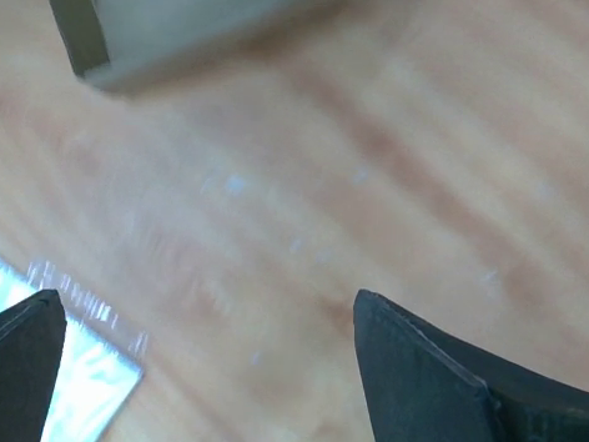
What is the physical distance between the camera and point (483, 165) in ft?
0.786

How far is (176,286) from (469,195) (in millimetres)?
133

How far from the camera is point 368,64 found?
240mm

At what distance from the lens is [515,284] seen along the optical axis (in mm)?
239

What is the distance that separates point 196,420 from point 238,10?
0.187 m

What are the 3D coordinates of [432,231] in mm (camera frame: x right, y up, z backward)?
(57, -5, -240)

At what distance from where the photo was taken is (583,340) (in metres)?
0.239

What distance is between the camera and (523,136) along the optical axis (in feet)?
0.786

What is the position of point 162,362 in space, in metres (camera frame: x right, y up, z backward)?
(-0.061, -0.066, -0.240)

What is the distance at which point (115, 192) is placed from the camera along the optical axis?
241 millimetres

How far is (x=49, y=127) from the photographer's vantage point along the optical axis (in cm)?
24.1

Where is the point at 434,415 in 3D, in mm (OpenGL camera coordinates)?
(25, -35, -99)

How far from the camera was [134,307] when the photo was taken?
0.240m

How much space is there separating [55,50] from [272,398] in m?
0.191

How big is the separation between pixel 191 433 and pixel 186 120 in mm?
144

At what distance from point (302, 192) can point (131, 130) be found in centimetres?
8.4

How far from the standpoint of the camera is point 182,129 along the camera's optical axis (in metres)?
0.241

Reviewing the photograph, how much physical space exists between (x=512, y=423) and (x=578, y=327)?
7.32 inches
